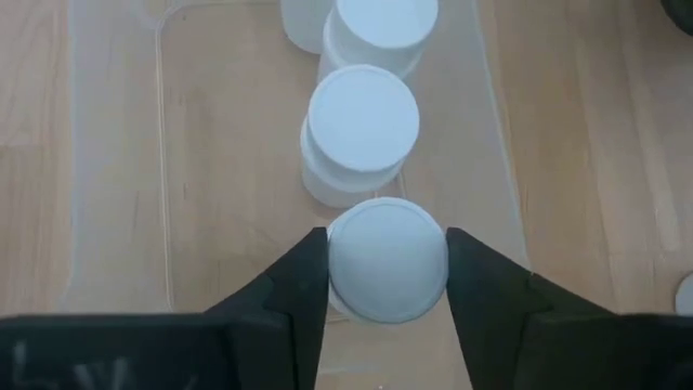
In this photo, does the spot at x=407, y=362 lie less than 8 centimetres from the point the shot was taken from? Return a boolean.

False

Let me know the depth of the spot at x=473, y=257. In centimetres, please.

8.3 centimetres.

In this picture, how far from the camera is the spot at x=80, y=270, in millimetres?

155 millimetres.

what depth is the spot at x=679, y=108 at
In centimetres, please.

20.6 centimetres.

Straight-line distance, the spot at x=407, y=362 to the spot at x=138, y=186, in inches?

6.0 inches.

